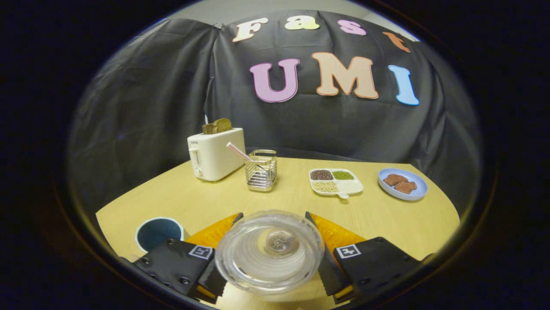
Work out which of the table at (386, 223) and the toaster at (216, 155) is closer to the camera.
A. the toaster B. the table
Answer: B
